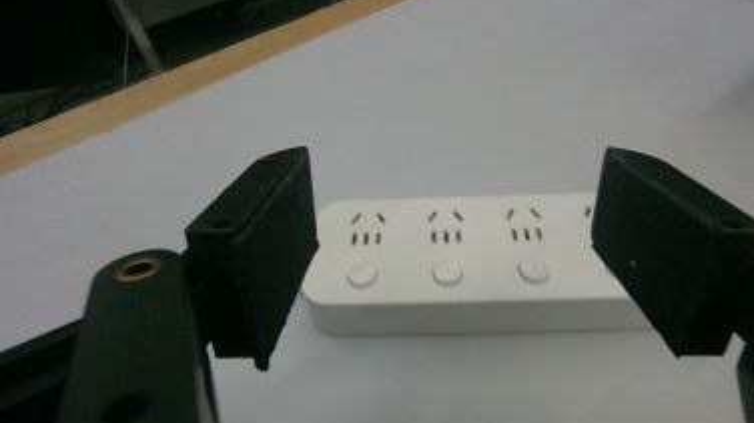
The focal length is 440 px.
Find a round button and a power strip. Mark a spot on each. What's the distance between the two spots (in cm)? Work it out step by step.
Round button: pixel (532, 265), depth ~ 21.2 cm
Power strip: pixel (438, 265), depth ~ 21.5 cm
Difference across the image ~ 4.6 cm
Depth difference = 21.5 - 21.2 = 0.3 cm
Distance = sqrt(difference across the image**2 + depth difference**2) = sqrt(4.6**2 + 0.3**2) = 4.6 cm
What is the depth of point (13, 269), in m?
0.267
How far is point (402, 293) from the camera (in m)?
0.207
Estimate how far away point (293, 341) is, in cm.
22.4
